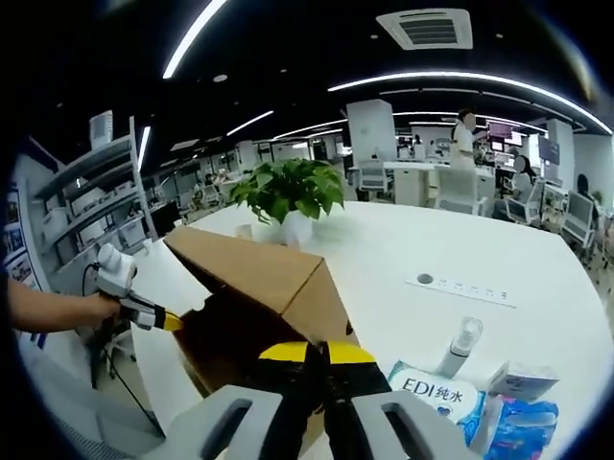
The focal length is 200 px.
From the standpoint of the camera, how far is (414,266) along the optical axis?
19.06 inches

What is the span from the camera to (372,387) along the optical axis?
0.060 meters

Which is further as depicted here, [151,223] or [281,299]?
[151,223]

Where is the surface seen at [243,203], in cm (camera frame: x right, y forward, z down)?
(-65.4, 165.6, -37.6)

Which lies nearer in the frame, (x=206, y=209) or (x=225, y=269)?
(x=225, y=269)

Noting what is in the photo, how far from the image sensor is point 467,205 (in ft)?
5.052

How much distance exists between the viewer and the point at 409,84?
11.065 ft

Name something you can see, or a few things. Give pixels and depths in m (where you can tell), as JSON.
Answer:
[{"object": "small carton", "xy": [523, 381]}, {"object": "spray bottle", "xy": [462, 343], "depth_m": 0.168}, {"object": "blue packet", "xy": [523, 424]}, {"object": "brown cardboard shoe box", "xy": [254, 268], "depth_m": 0.111}, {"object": "white table", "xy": [403, 249], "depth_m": 0.573}, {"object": "wipes pack", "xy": [431, 396], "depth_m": 0.149}]

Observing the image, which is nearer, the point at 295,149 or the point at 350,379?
the point at 350,379

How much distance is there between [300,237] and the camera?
703 mm

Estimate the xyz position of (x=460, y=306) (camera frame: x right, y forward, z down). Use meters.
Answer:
(0.291, 0.329, 0.122)

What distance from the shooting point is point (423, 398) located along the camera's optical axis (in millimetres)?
151

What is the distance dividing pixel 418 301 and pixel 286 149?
246.71 inches

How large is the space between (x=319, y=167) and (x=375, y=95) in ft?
17.864

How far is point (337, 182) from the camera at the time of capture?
0.644 meters

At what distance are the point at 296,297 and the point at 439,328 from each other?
1.100 feet

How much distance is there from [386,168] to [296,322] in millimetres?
3288

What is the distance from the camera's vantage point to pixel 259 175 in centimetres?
53.3
